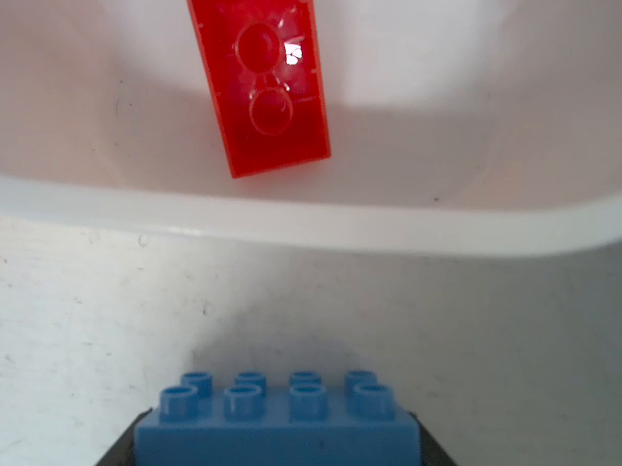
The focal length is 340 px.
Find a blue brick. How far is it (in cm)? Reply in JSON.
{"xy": [300, 453], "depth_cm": 7.4}
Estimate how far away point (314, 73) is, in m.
0.096
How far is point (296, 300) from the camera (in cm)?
11.1
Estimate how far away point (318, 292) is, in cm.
11.1
